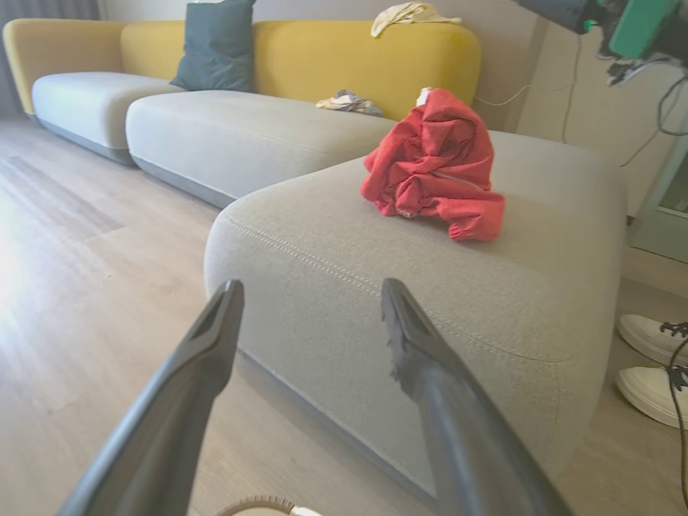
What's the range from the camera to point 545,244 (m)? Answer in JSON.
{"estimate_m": 0.478}
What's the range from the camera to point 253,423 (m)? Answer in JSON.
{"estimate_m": 0.608}
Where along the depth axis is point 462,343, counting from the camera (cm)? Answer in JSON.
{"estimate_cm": 36.4}
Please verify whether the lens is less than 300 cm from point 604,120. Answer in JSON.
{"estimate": true}
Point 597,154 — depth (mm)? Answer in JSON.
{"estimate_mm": 1010}
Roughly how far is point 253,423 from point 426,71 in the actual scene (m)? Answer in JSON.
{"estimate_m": 1.213}
